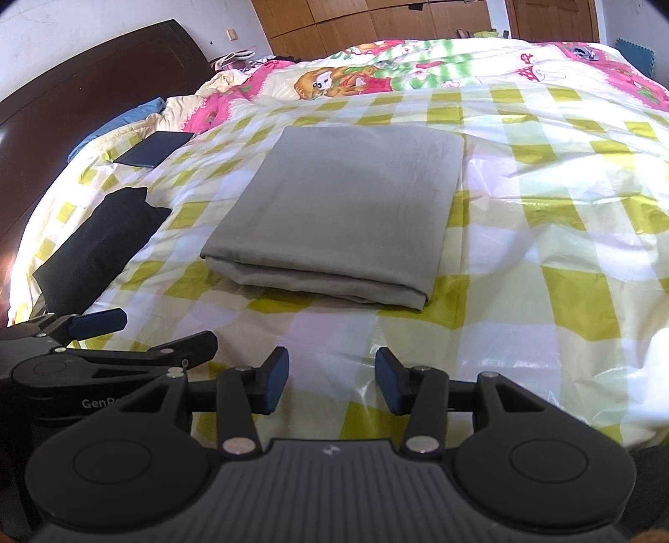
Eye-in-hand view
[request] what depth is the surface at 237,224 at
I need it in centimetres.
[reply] 28.1
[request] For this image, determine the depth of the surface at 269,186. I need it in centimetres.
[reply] 30.6
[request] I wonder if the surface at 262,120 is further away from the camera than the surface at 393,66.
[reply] No.
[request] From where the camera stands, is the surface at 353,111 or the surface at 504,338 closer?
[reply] surface at 504,338
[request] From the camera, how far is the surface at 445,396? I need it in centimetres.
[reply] 7.5
